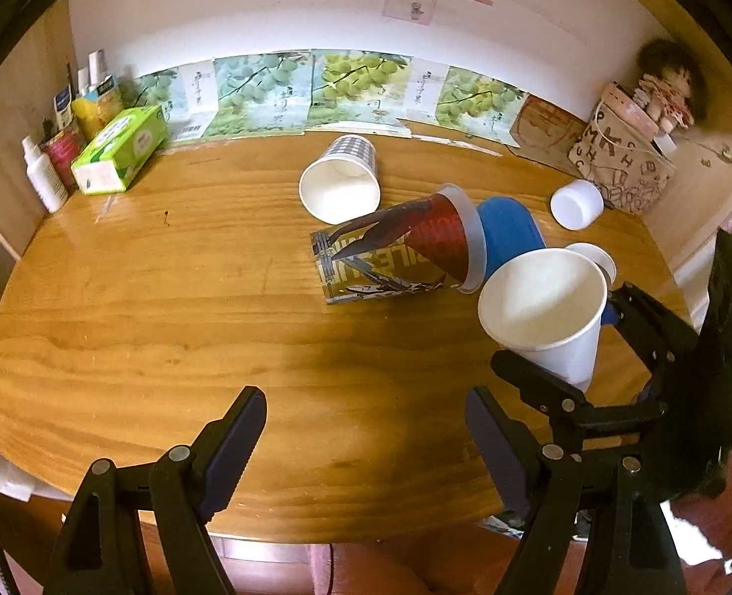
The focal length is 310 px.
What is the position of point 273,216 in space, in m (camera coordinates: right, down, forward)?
(-0.090, -0.079, 0.279)

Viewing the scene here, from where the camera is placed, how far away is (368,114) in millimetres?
415

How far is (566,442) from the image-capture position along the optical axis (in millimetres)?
104

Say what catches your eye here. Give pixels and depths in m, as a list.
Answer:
- table [163, 296]: 0.220 m

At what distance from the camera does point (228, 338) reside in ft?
0.695

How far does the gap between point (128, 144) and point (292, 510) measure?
421 millimetres

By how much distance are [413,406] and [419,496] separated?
6.6 centimetres

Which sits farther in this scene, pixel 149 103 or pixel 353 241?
pixel 149 103

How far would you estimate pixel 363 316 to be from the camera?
238 mm

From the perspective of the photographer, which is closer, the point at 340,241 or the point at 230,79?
the point at 340,241

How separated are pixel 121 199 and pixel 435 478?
0.439 meters

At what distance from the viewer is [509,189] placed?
369 mm

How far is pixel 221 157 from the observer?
12.65 inches

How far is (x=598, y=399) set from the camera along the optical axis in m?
0.227

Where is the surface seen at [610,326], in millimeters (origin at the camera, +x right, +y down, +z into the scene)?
(296, 31, 279)

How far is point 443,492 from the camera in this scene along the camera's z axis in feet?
0.579

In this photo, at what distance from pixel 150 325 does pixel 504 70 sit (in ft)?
1.938

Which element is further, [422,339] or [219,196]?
[219,196]
